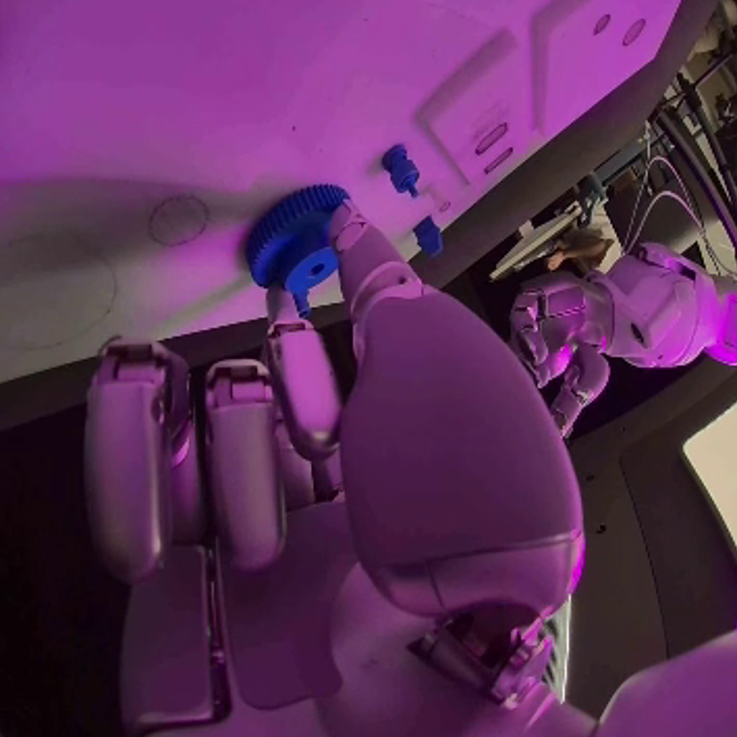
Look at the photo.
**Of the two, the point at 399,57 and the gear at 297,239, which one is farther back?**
gear at 297,239

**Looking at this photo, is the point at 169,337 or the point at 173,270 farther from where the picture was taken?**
point at 169,337

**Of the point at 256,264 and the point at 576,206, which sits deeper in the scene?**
point at 576,206

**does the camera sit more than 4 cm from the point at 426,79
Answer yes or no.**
Yes.

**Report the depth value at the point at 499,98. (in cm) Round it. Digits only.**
11

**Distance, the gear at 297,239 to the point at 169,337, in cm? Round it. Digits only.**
10

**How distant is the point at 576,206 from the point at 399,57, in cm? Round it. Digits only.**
167

